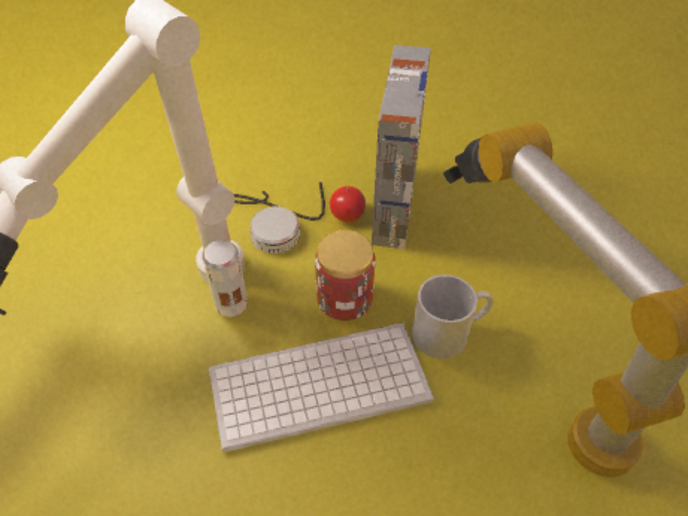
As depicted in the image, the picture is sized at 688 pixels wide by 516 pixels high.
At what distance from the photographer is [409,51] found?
1000 mm

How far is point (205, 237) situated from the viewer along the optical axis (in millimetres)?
986

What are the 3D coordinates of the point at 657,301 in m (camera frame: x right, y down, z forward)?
(0.301, 0.042, 0.650)

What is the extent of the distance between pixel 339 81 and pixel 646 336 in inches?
35.80

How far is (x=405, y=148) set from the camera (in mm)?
931

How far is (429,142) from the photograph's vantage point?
1274mm

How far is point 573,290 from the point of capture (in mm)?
1056

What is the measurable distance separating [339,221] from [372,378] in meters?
0.319

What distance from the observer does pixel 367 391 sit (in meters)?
0.923

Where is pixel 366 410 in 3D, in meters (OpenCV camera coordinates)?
(0.030, 0.212, 0.908)

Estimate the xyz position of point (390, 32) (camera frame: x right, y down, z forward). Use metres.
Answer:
(0.107, -0.527, 1.514)

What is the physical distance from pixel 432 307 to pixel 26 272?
0.682m

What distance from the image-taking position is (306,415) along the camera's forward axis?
90.2cm

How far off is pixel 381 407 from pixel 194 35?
21.47 inches

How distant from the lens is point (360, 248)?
0.948 meters

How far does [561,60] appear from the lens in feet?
4.719
